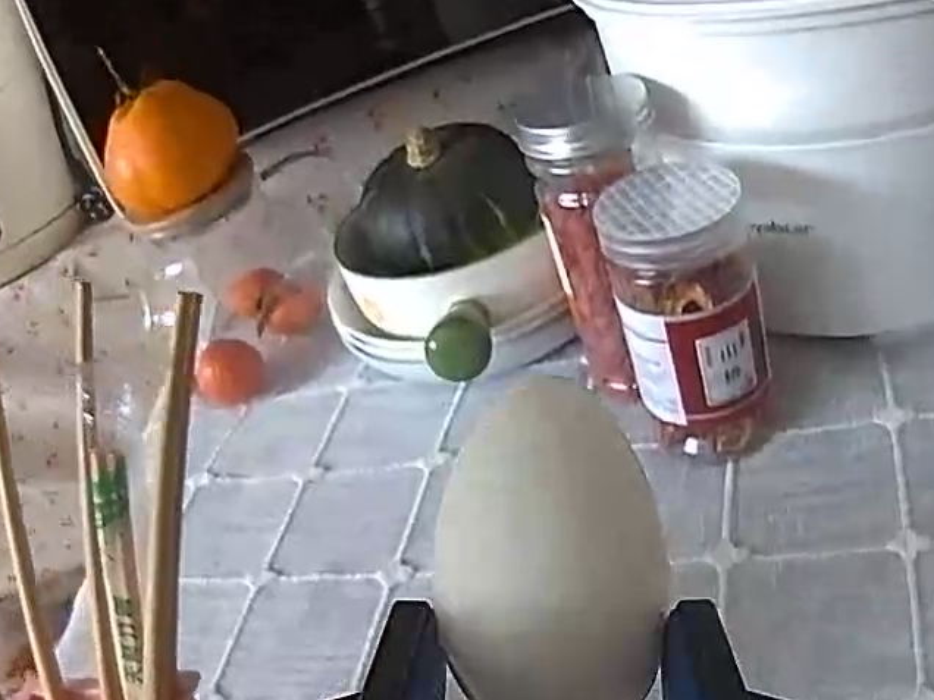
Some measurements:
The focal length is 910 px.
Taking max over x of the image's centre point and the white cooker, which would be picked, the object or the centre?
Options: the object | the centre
the object
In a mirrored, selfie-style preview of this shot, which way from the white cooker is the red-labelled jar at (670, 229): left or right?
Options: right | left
right
